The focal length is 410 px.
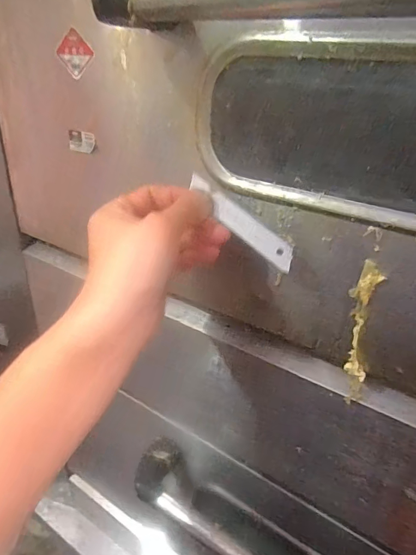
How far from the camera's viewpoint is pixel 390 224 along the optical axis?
265 mm

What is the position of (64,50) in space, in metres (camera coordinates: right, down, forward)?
(-0.133, -0.210, 0.375)

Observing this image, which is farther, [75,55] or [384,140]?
[75,55]

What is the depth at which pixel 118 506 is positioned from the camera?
784mm

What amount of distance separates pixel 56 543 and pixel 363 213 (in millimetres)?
1039

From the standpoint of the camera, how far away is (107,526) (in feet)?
2.573

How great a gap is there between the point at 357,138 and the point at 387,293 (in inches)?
4.26

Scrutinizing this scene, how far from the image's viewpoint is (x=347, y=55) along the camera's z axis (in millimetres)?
246

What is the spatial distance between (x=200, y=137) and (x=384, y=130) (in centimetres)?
14.0

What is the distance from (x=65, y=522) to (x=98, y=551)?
9.2 centimetres

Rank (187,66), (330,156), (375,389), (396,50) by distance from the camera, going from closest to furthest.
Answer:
(396,50) < (330,156) < (187,66) < (375,389)

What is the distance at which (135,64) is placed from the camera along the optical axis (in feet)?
1.608

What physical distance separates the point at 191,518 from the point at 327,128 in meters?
0.420

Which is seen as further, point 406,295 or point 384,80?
point 406,295

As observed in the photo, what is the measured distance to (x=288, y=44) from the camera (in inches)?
10.27

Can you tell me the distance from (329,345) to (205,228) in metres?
0.138

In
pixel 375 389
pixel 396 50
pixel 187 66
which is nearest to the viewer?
pixel 396 50

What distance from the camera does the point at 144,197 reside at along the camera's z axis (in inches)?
12.58

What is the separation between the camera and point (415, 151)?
244 millimetres

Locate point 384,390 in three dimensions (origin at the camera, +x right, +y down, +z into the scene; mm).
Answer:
(145, 93, 335)

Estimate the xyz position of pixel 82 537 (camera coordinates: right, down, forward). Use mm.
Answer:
(-242, 502, 795)

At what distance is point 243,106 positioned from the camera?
296 millimetres

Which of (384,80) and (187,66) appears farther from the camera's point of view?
(187,66)
